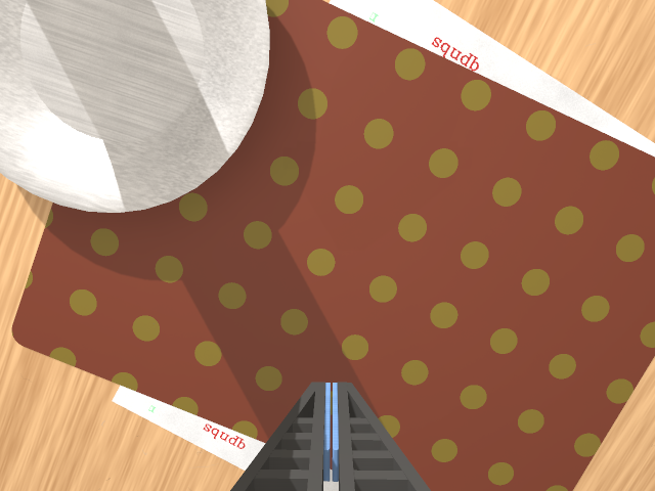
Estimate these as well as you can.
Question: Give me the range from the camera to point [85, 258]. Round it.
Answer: That's 28 cm.

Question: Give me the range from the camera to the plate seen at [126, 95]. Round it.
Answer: That's 26 cm.

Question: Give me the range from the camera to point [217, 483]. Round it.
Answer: That's 30 cm.

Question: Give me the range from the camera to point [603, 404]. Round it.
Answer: That's 29 cm.

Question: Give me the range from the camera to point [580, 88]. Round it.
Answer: That's 26 cm.

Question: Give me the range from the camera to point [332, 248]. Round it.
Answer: That's 28 cm.

